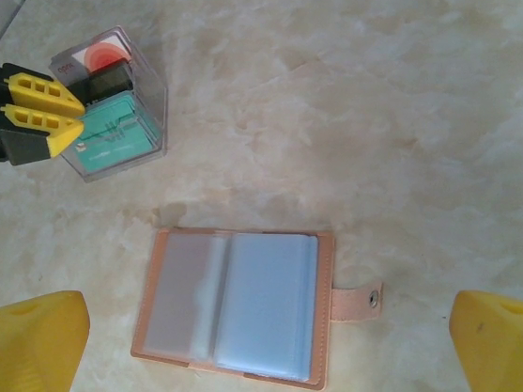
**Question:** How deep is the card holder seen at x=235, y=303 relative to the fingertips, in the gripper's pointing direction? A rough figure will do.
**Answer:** ~14 centimeters.

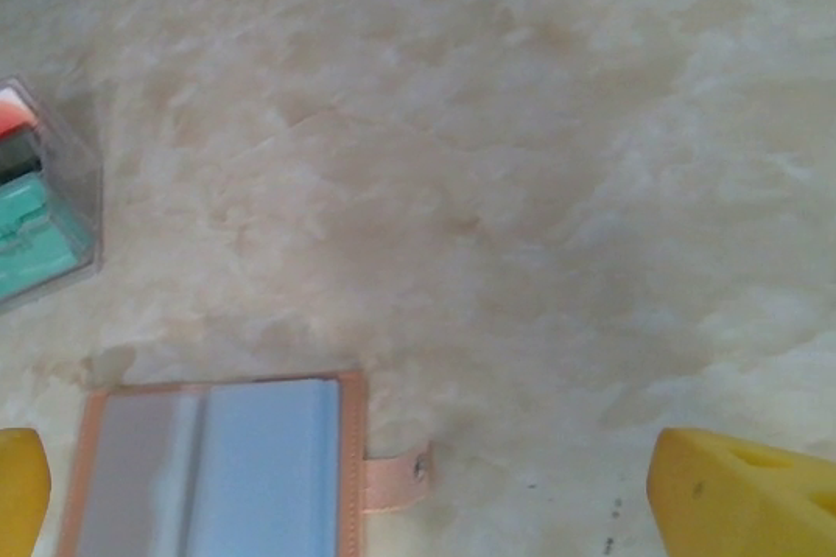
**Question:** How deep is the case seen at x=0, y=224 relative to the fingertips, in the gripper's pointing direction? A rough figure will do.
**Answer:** ~28 centimeters.

